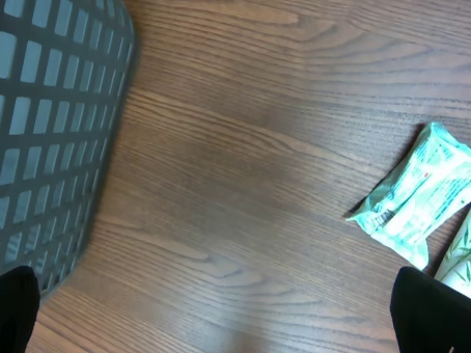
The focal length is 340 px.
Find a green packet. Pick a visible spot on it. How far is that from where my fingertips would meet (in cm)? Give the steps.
Where the fingertips would meet: pixel (205, 286), depth: about 9.5 cm
Green packet: pixel (443, 174), depth: about 31.0 cm
Forward = object depth - fingertip depth = 31.0 - 9.5 = 21.5 cm
Right of the fingertips: about 21.8 cm
Down from the fingertips: about -2.7 cm
Total distance = sqrt(forward^2 + right^2 + down^2) = sqrt(21.5^2 + 21.8^2 + (-2.7)^2) = 30.7 cm
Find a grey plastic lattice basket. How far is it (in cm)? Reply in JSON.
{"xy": [12, 60], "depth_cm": 20.0}
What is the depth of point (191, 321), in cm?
41.8
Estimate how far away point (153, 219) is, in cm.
41.7
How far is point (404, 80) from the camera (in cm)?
33.4
